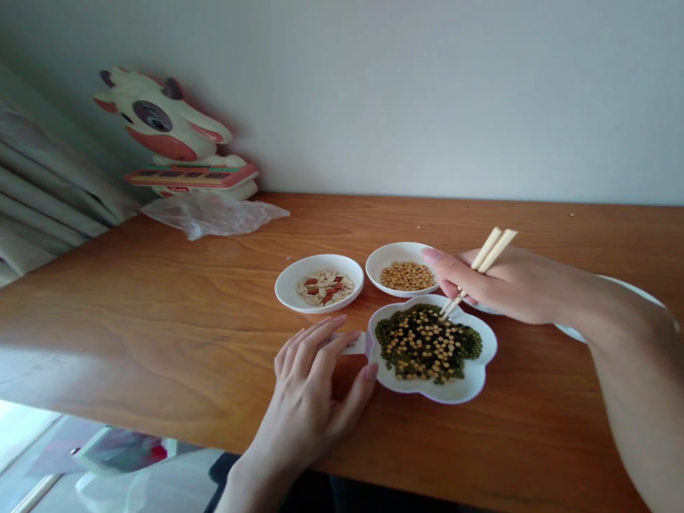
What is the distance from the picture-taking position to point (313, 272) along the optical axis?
1.195 ft

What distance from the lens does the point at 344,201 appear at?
1.795 ft

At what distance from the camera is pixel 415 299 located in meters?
0.28

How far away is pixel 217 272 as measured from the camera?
438 millimetres

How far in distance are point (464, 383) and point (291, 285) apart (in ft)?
0.88

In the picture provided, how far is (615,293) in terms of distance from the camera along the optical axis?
104mm

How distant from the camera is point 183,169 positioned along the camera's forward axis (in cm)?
59.6

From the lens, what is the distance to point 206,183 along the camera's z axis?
546 millimetres

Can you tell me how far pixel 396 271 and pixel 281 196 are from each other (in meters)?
0.42

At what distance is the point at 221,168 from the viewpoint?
57.0cm

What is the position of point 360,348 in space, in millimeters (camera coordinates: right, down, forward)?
(21, 136, 246)

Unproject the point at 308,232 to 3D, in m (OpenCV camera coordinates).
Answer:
(-0.066, -0.068, 0.490)

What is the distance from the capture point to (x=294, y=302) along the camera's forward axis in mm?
325

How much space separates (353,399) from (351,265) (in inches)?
7.96

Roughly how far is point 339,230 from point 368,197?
15.4 centimetres

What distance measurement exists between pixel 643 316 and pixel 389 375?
230 millimetres

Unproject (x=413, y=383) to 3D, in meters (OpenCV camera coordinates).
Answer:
(0.078, 0.185, 0.231)
